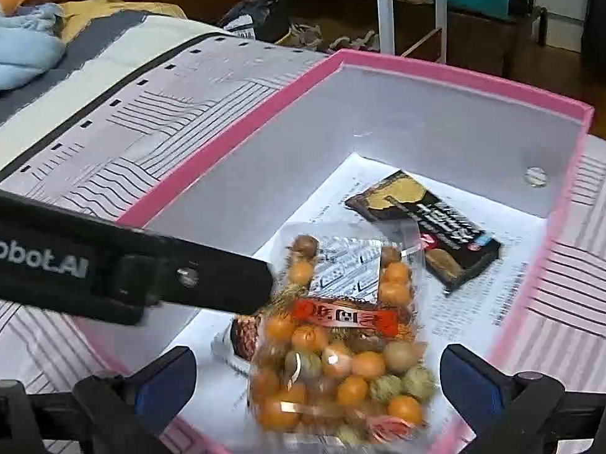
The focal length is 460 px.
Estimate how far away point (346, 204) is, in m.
0.373
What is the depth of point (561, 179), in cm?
30.6
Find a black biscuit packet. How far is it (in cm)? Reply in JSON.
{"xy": [458, 251], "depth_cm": 31.3}
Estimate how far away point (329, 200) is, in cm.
38.8
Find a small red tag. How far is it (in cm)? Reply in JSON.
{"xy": [331, 316], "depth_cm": 24.7}
